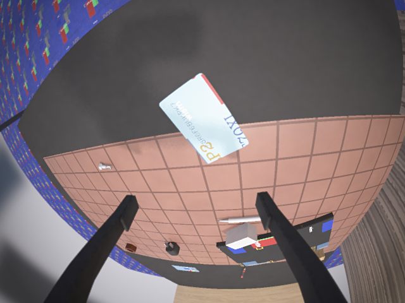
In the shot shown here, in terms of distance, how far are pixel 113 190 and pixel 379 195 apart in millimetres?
797

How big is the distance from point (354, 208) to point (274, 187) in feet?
0.67

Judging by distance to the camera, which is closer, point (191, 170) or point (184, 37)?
point (184, 37)

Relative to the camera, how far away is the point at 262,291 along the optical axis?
596mm

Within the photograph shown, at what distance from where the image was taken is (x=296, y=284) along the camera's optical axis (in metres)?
0.56

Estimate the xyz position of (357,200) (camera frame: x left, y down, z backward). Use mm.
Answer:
(-276, 87, -192)

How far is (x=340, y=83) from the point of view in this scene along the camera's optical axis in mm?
112

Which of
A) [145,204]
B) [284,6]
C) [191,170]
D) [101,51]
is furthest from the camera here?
[145,204]

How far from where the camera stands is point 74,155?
0.733ft

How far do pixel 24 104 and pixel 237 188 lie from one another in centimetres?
243.5

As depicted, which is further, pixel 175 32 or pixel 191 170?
pixel 191 170

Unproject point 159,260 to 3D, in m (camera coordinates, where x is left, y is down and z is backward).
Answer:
(0.147, 0.373, -0.461)

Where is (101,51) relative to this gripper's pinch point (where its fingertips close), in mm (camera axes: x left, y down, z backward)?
(101, -146, -2)

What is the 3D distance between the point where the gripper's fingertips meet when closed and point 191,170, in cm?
7.5

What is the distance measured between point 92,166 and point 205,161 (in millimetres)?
192

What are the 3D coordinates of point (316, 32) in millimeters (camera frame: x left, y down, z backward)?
(-100, -105, -93)

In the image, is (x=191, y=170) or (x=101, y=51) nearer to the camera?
(x=101, y=51)

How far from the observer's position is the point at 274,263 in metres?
0.36

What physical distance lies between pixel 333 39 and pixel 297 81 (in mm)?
60

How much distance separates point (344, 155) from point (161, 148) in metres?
0.23

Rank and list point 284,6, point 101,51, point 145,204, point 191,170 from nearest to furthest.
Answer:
point 284,6 < point 101,51 < point 191,170 < point 145,204

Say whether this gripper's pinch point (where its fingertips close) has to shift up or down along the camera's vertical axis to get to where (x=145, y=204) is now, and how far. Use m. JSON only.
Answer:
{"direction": "down", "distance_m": 0.051}

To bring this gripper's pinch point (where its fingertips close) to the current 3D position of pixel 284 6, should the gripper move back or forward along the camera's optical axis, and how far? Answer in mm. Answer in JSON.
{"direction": "back", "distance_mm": 38}

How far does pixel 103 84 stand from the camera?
150 mm

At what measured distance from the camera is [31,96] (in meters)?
1.01

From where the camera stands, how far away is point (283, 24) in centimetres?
9.7

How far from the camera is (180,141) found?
17.8 cm
